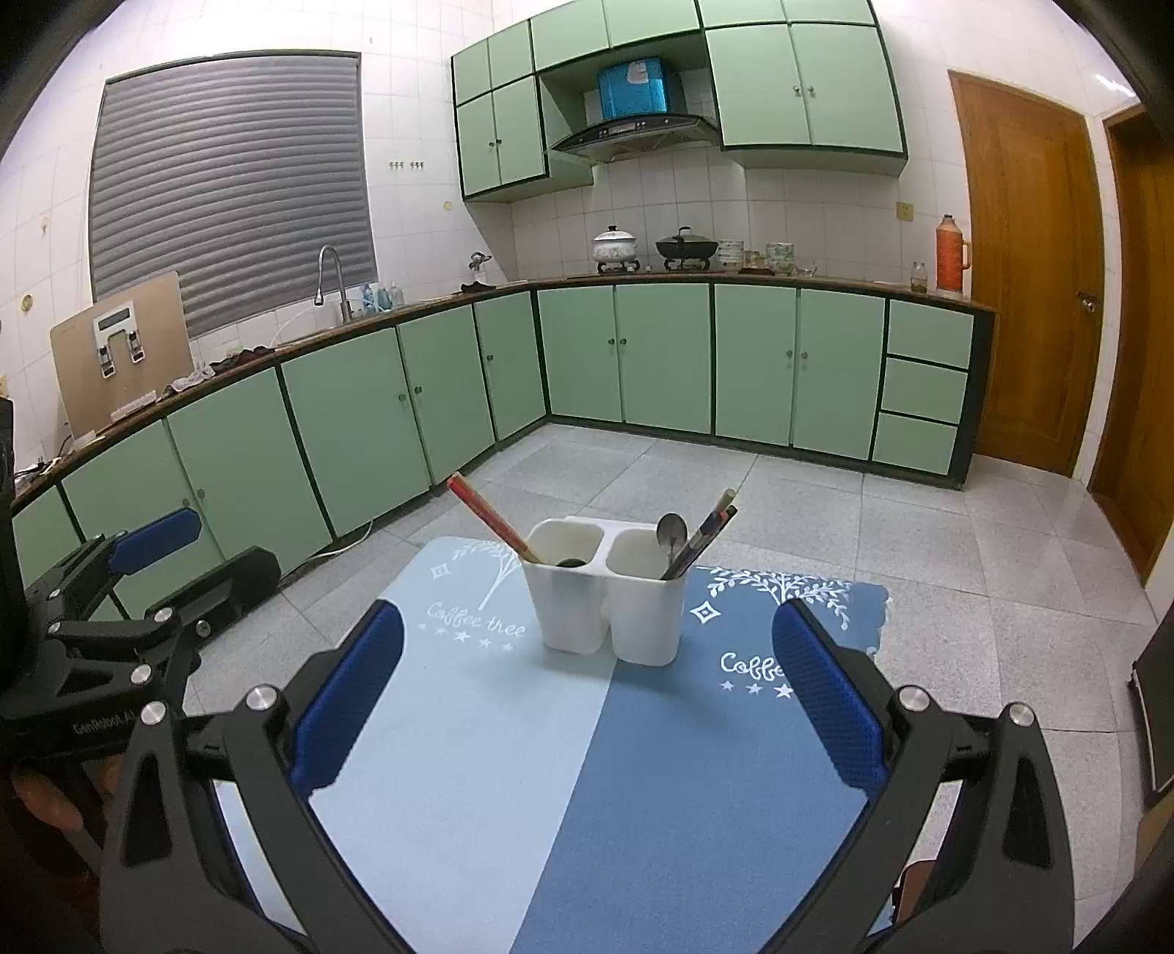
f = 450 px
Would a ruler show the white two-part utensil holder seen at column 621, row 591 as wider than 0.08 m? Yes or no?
yes

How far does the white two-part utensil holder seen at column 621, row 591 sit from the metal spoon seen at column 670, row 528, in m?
~0.076 m

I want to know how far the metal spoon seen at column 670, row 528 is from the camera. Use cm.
~40.7 cm

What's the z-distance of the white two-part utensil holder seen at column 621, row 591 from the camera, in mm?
~375 mm

